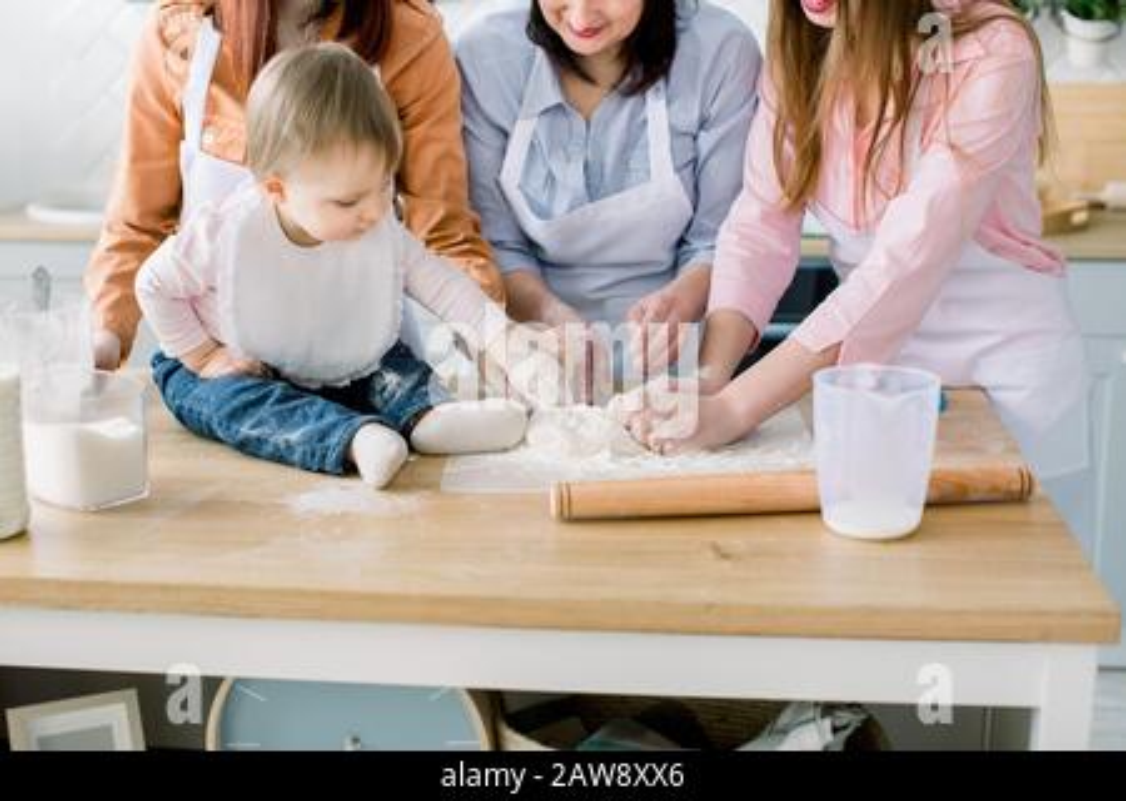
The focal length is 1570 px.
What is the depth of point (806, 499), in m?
1.29
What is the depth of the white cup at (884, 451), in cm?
124.1
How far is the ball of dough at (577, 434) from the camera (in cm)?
145.8
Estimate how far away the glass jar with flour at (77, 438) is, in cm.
132.0
